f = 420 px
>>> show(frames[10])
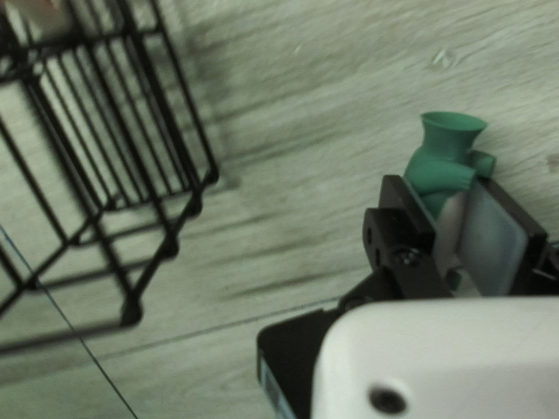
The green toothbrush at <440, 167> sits 15 cm from the camera.
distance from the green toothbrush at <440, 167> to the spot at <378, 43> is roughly 6 cm
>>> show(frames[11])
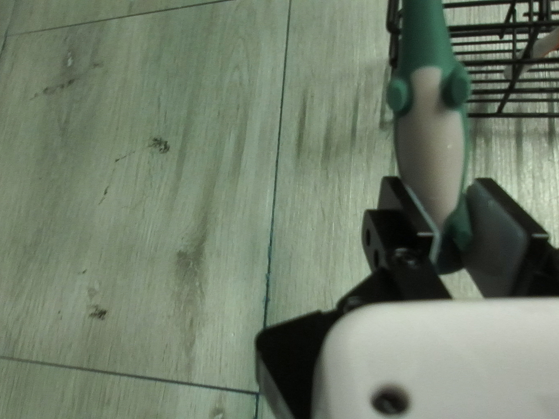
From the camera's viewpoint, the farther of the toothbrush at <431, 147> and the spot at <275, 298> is the spot at <275, 298>.
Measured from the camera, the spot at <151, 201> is 33 cm away.
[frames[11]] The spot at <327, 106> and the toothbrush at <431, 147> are 17 cm apart.
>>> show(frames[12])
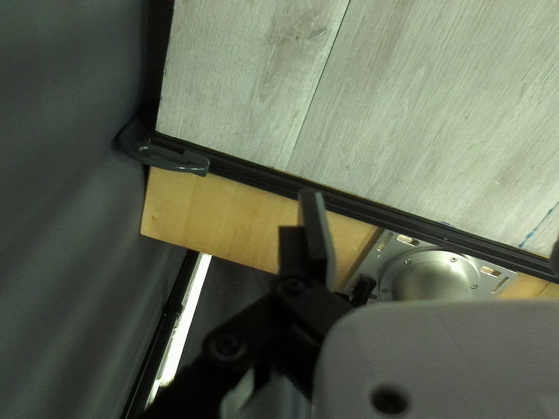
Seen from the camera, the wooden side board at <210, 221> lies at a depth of 54 cm.
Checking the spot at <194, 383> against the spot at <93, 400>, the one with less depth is the spot at <194, 383>.
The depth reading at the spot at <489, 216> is 51 cm.
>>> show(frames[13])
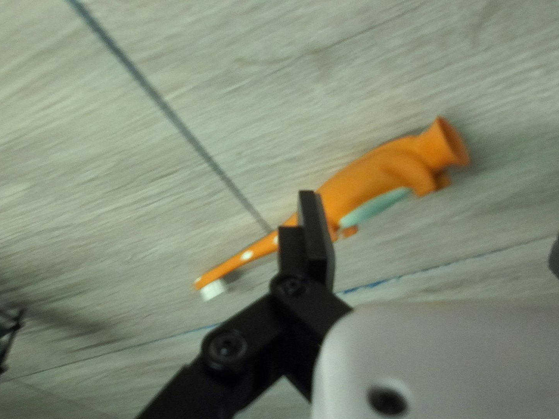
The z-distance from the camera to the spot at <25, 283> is 23 cm.
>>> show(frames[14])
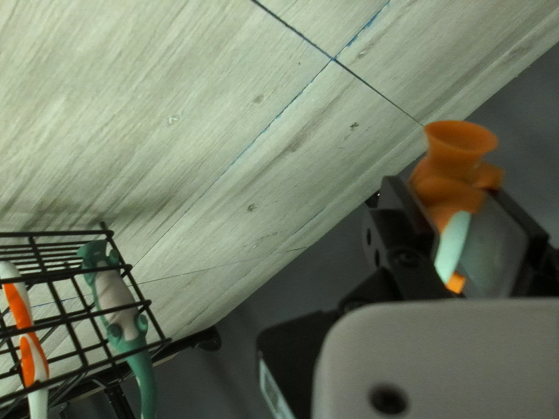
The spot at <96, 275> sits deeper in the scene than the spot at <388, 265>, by 16 cm.
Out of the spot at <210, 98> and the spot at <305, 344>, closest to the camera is the spot at <305, 344>.
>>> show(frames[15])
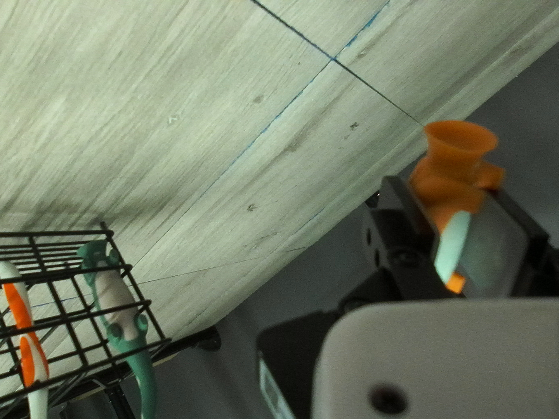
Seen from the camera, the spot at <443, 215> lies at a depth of 14 cm.
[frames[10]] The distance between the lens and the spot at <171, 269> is 22 cm.
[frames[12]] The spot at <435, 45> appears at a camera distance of 41 cm.
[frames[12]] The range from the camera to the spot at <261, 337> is 10 cm.
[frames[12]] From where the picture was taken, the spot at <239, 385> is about 10 cm away.
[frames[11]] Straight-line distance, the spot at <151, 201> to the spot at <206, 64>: 12 cm.
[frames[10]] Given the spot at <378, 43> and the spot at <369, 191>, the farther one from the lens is the spot at <369, 191>.
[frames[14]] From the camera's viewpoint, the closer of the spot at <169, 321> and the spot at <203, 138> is the spot at <203, 138>.
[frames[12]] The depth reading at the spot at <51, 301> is 36 cm.
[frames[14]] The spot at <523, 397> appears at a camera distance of 7 cm.
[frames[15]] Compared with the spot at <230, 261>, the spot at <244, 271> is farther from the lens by 11 cm.
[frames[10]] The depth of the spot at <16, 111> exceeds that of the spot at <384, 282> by 7 cm.
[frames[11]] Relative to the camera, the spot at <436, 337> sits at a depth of 8 cm.
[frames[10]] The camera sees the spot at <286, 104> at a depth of 18 cm.
